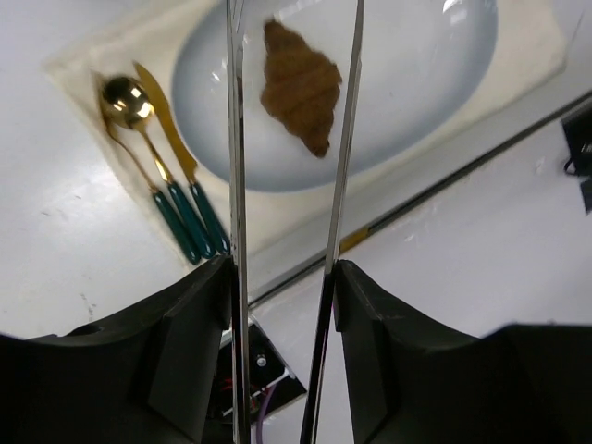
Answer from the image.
How far from the camera would you say the spot at (23, 323) is? -> 35.0 cm.
depth of the spot at (554, 85) -> 40.5 cm.
depth of the spot at (63, 329) -> 35.8 cm.
Compute the depth of the spot at (24, 290) in camera coordinates. -> 34.4 cm.
Which one's nearer, the spot at (361, 334) or the spot at (118, 212)? -> The spot at (361, 334).
What depth would a depth sensor at the camera report for the spot at (57, 283)? -> 34.8 cm.
